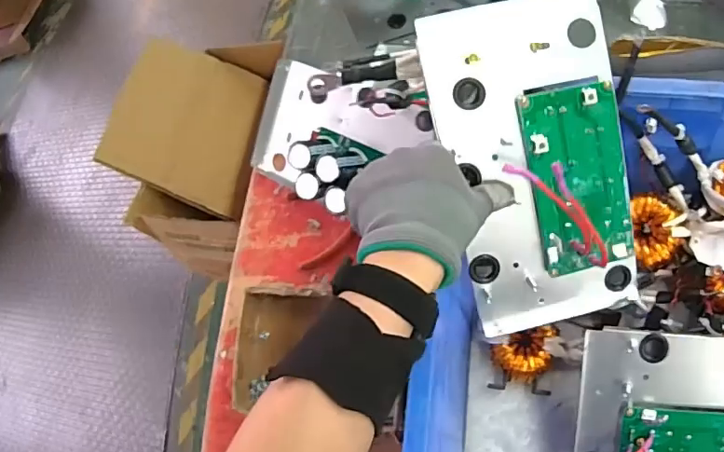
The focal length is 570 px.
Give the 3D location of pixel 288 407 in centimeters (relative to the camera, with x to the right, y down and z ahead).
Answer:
(-4.2, 9.8, 30.1)

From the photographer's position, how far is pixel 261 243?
72.3 centimetres

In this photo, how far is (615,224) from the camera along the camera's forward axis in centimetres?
44.6

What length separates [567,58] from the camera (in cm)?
41.5

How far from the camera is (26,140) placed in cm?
222.1

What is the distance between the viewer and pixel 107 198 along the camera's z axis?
1950 millimetres

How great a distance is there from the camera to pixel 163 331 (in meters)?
1.661

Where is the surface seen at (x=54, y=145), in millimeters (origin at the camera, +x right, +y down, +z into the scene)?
(-1313, -353, 2163)

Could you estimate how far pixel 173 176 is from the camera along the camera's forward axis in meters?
1.023

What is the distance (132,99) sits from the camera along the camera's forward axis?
104.4cm

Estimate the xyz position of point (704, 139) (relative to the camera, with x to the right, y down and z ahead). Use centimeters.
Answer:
(32.4, -8.8, 47.1)

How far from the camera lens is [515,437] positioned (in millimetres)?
537
